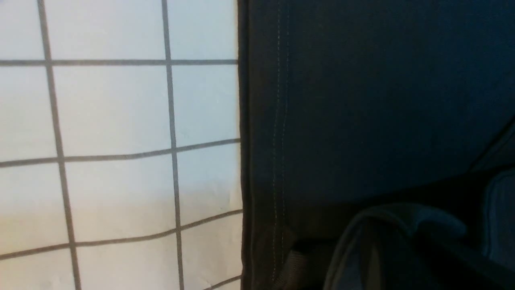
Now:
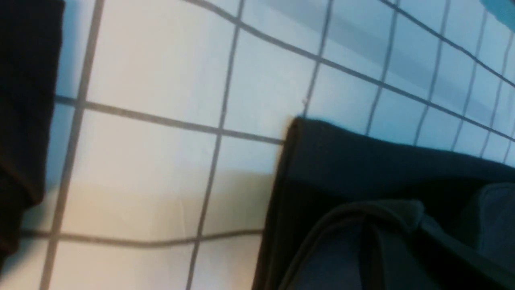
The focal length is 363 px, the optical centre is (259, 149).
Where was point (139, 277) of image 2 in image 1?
[121, 12]
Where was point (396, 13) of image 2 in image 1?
out of view
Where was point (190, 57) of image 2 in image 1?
out of view
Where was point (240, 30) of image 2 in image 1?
out of view
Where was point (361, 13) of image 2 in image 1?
out of view
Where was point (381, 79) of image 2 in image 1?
out of view
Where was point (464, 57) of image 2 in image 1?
out of view
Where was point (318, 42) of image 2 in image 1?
out of view
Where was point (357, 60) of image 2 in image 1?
out of view
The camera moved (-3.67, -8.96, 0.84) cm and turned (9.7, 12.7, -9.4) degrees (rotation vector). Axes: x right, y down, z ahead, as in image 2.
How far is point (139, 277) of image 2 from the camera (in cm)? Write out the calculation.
Match in image 1: (121, 12)
Lens distortion: small
With the camera's turn undone = (121, 12) rotated by (-9.7, -12.7, 9.4) degrees = (52, 40)
Parallax in y = 40 - 277 = -237 px
Pixels from centre = 40 - 149 = -109 px
Depth = (focal length * move down - pixels from centre * move ahead) / parallax = (363 * (-8.96) - (-109) * 0.84) / (-237) = (-3252.48 - (-91.56)) / (-237) = -3160.92 / (-237) = 13.3 cm
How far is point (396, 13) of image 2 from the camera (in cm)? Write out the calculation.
Match in image 1: out of view, so can't triangulate
Depth by eye ~ 20.1 cm
